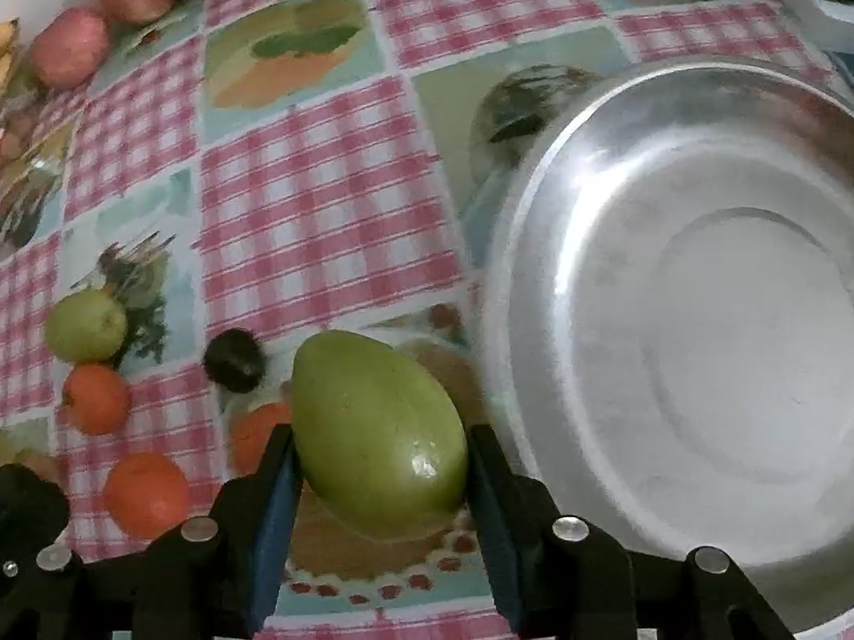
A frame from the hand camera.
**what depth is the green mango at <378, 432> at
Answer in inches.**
It's roughly 3.8 in from the lens.

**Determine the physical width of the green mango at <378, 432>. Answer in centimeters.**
3.7 cm

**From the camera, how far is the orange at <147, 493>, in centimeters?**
Depth: 17.6 cm.

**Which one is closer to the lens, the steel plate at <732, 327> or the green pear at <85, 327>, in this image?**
The steel plate is closer.

